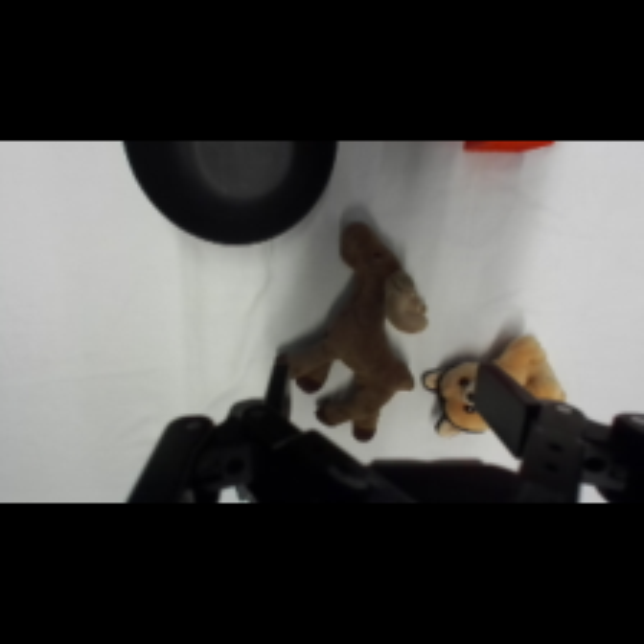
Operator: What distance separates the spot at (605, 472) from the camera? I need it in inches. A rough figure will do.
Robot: Approx. 4 inches.
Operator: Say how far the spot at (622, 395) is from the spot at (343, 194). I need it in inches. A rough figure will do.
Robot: Approx. 16 inches.
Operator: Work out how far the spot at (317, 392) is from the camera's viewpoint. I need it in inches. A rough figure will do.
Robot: Approx. 16 inches.
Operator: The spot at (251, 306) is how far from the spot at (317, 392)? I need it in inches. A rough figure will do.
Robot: Approx. 5 inches.
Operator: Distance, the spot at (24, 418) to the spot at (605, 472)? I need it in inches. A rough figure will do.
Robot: Approx. 23 inches.
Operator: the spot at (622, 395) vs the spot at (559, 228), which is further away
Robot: The spot at (622, 395).
